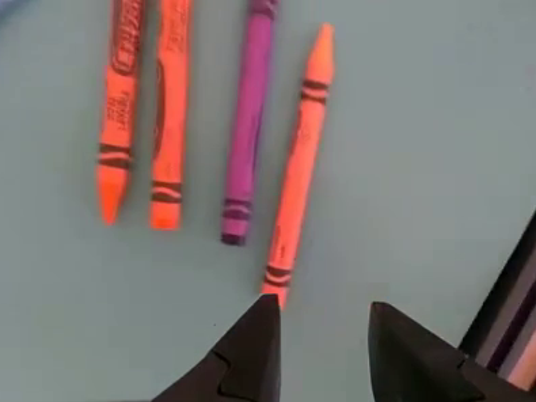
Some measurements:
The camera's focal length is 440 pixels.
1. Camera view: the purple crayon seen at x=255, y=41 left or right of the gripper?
left
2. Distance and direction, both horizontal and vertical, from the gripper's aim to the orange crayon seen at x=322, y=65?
0.0cm left, then 6.0cm up
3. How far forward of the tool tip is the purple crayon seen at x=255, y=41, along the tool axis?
4.5cm
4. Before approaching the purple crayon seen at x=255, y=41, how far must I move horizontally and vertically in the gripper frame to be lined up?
2.0cm left, then 6.6cm up
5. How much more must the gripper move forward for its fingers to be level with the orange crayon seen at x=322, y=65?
4.8cm
